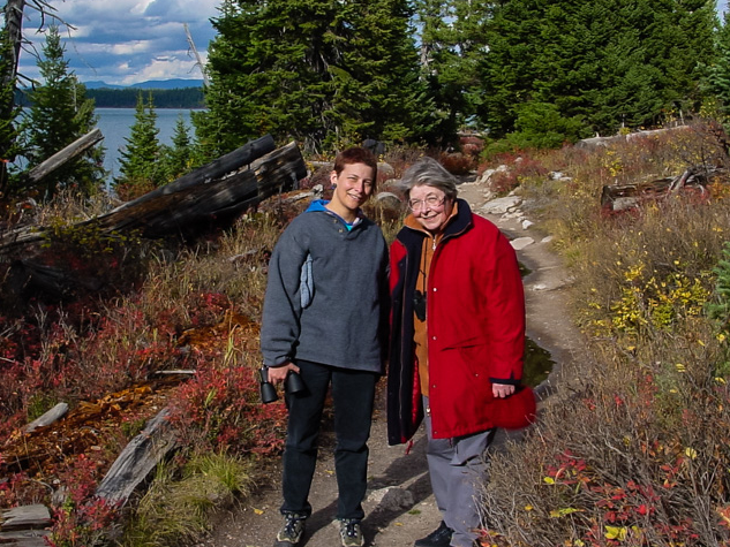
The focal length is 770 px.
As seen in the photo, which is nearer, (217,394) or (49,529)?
(49,529)

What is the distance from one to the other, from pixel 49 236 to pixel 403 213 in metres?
6.43

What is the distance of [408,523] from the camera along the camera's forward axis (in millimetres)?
4666

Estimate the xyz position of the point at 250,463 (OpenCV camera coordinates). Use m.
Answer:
(-0.74, 1.23, 5.00)

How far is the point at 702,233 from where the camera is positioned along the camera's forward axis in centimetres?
809

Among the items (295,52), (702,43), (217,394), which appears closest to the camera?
(217,394)

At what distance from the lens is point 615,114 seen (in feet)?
78.6

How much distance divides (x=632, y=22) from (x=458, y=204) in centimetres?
2676

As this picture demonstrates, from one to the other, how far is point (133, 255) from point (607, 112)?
19.1 m

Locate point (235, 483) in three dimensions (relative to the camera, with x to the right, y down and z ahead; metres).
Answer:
(-0.79, 1.28, 4.74)

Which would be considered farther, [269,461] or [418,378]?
[269,461]

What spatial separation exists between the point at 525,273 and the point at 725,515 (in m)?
8.28

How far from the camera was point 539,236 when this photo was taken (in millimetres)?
13521

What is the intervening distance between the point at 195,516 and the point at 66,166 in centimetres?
1201

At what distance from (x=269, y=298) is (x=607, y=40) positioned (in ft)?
77.3

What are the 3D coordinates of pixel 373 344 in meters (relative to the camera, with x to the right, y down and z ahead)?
(0.04, 0.37, 4.04)

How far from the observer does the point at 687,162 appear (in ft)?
40.3

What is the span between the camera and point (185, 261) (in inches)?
332

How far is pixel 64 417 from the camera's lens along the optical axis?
5.39 metres

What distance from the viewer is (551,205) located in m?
15.1

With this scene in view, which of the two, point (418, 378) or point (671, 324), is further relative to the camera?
point (671, 324)

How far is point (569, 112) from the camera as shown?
81.3 ft

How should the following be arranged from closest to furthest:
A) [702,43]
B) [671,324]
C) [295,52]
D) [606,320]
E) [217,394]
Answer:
1. [217,394]
2. [671,324]
3. [606,320]
4. [295,52]
5. [702,43]
